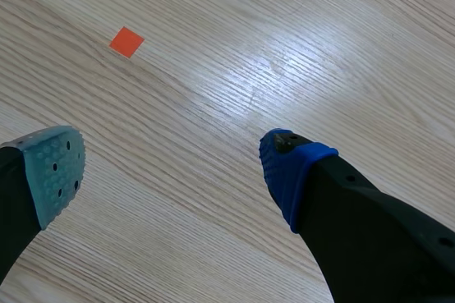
<question>Please work out how wide the small orange-red square is.</question>
<answer>0.019 m</answer>
<question>Work out how far the small orange-red square is from the camera's viewpoint.</question>
<answer>0.254 m</answer>
